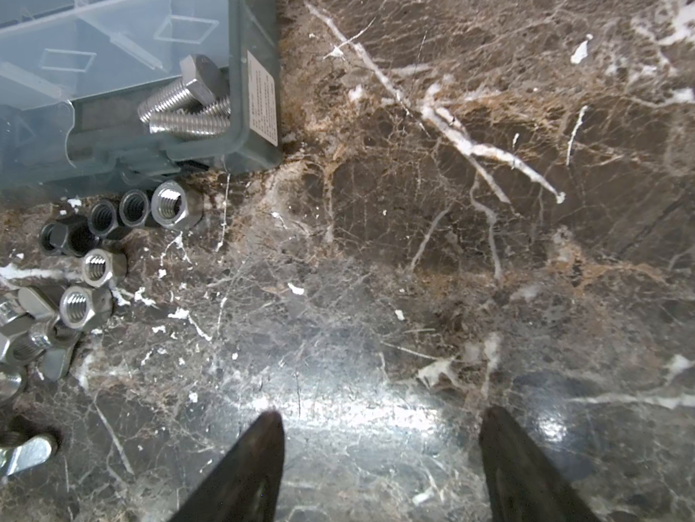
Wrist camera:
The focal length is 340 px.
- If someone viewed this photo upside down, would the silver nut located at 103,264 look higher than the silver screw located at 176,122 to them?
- Yes
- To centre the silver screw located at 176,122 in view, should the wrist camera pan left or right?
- Left
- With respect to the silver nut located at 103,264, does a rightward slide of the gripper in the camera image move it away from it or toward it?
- Away from it
